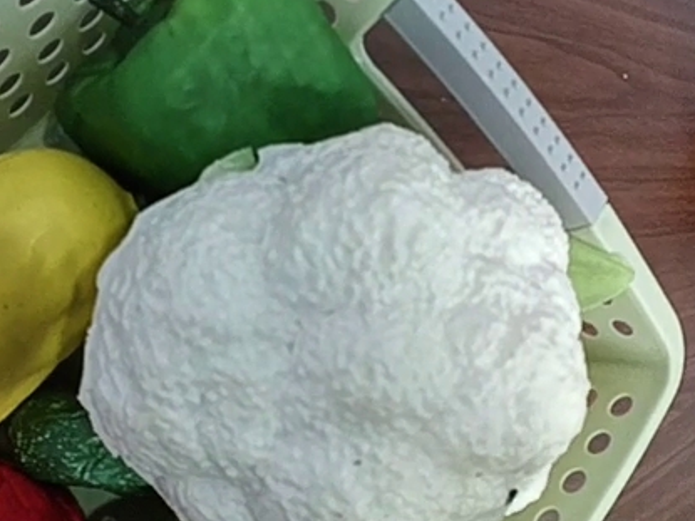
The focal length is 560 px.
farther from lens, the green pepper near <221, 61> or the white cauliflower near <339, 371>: green pepper
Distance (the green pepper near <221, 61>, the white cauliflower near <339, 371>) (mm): 75
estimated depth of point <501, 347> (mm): 92
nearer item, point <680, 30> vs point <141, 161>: point <141, 161>
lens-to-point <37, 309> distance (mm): 119
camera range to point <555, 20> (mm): 255
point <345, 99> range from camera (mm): 136
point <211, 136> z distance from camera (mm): 122
